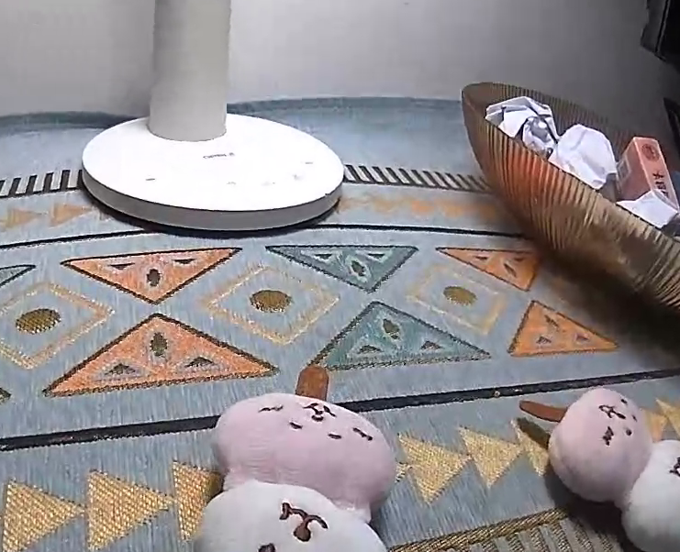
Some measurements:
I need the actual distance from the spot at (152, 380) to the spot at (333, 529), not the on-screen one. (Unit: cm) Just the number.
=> 10.0
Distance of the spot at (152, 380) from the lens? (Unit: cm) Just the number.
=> 19.4
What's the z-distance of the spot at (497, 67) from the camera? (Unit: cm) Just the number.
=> 48.8
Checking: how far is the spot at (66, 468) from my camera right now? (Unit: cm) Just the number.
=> 15.3
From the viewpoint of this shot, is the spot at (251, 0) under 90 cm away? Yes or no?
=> Yes
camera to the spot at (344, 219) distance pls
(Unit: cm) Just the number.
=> 32.9
